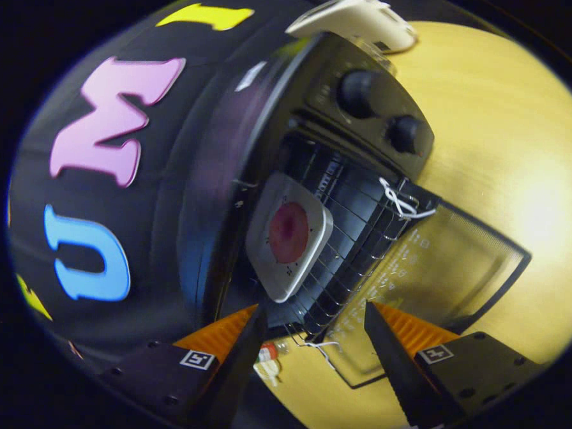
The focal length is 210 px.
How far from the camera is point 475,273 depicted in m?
0.134

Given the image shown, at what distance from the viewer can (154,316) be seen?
19.94 inches

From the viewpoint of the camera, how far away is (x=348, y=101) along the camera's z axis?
9.3cm

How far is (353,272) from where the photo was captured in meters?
0.205

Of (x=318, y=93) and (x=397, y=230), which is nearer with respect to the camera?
(x=318, y=93)

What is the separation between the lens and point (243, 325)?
0.112 meters

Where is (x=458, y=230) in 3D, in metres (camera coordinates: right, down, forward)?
(0.169, 0.016, 0.155)

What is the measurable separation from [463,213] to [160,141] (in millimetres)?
541

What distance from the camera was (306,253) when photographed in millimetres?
221

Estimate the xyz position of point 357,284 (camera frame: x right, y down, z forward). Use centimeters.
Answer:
(7.4, 8.4, 19.9)

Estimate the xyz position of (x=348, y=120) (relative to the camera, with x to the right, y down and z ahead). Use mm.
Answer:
(33, -60, 102)

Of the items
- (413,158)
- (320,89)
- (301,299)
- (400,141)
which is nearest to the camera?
(320,89)

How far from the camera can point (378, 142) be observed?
12.2cm

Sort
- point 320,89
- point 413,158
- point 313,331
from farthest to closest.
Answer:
1. point 313,331
2. point 413,158
3. point 320,89

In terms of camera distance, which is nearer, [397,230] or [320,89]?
[320,89]

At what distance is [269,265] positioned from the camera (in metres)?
0.280

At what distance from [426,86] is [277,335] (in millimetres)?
428

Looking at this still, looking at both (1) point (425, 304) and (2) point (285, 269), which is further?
(2) point (285, 269)

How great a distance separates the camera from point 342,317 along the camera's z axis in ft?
0.794

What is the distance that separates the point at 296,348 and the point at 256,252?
0.737ft

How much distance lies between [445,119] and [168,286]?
28.93 inches

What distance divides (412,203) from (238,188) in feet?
0.471

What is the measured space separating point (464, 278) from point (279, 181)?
0.262 meters
